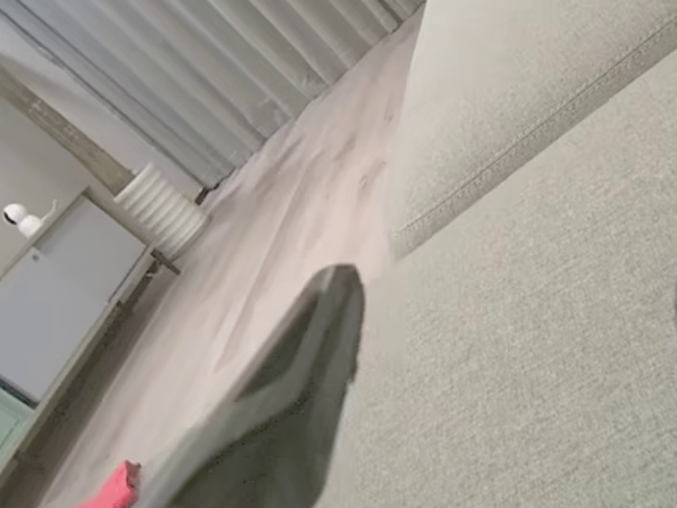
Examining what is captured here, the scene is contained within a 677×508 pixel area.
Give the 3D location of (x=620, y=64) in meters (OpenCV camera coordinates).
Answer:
(0.214, -0.147, 0.567)

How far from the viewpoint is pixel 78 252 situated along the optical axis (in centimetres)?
305.9

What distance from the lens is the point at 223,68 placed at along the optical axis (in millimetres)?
4102

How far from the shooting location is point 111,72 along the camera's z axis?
13.776ft

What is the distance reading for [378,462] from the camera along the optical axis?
326mm

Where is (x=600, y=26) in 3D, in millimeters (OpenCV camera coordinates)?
(206, -182, 589)

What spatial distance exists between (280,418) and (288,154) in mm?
3455

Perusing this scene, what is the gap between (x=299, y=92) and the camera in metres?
4.112

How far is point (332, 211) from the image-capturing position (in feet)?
7.474

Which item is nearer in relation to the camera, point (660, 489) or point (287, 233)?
point (660, 489)

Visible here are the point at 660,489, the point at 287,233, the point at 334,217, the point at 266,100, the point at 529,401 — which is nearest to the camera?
the point at 660,489

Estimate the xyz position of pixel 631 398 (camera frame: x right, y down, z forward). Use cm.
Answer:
(9.1, 4.6, 23.4)

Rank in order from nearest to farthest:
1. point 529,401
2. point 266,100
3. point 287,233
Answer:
point 529,401 < point 287,233 < point 266,100

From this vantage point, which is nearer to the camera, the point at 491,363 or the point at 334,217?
the point at 491,363

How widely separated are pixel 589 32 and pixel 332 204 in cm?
172.2

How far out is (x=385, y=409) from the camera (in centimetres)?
35.3

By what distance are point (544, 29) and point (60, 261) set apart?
2.588 m

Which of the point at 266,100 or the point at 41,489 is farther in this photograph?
the point at 266,100

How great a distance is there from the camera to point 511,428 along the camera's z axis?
0.272 metres

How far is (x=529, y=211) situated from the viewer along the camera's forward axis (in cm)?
38.7

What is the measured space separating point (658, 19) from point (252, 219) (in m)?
2.576

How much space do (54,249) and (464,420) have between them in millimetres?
2879

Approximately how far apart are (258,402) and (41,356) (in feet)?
9.121
